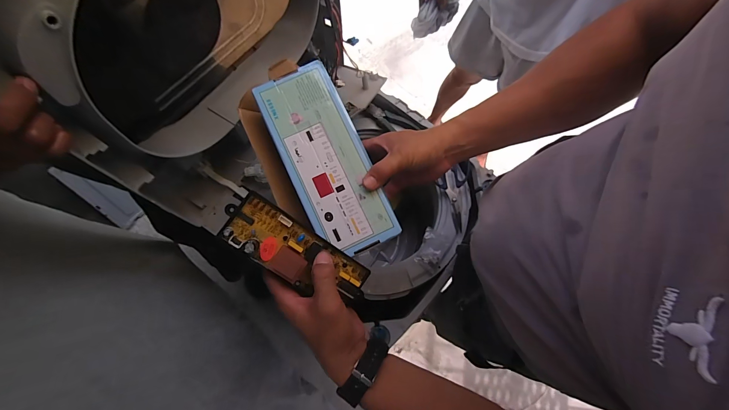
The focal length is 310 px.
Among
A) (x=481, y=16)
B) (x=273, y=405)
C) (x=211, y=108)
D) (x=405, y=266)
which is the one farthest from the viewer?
(x=481, y=16)

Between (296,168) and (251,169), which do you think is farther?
(251,169)

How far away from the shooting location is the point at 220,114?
1.716ft

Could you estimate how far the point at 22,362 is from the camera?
27.7 centimetres

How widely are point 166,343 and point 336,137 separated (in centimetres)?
36.6

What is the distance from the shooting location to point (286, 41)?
56.9 centimetres

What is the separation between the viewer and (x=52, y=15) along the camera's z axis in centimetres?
26.4

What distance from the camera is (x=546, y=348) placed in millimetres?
320

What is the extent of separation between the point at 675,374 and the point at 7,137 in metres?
0.496

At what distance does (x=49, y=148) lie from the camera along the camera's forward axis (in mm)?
299

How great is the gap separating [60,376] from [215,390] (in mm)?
174

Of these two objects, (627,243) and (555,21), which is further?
(555,21)

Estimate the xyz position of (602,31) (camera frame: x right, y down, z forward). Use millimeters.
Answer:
(253, -185, 330)

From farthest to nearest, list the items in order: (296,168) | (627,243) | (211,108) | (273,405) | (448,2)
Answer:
1. (448,2)
2. (211,108)
3. (273,405)
4. (296,168)
5. (627,243)

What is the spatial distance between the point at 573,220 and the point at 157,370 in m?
0.476

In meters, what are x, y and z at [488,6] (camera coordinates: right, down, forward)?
(0.291, -0.466, 0.730)

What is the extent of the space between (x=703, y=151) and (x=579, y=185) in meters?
0.107

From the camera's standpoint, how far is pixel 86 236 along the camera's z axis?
1.885 feet

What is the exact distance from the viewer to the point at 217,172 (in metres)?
0.589

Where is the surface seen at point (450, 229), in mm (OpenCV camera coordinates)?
(185, 52, 670)

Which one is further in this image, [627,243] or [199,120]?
[199,120]

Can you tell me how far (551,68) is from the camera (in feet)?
1.150
